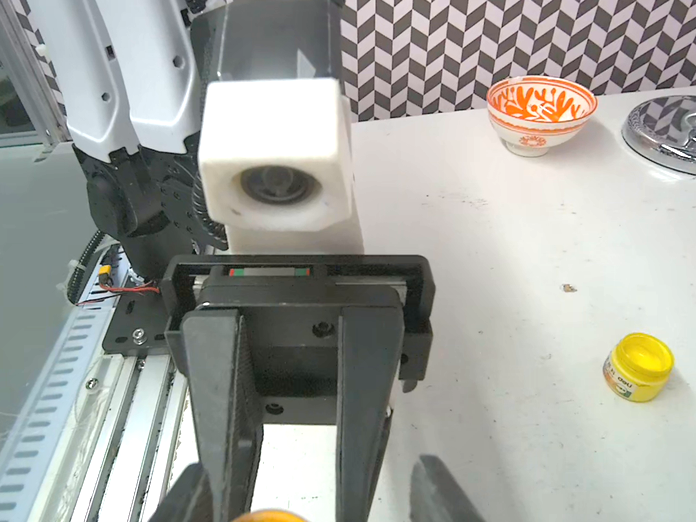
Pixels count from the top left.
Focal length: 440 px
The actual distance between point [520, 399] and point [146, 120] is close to 30.9 centimetres.
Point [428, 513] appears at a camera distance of 8.3 centimetres.
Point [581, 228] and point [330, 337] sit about 39.3 centimetres from each other.
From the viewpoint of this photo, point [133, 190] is 31.1 centimetres away.
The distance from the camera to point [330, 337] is 16.9 centimetres.
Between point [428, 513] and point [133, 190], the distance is 30.3 centimetres.
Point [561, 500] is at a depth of 29.5 centimetres.
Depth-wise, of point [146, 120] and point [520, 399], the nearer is point [146, 120].
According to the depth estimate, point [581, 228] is 47.6 centimetres from the camera.
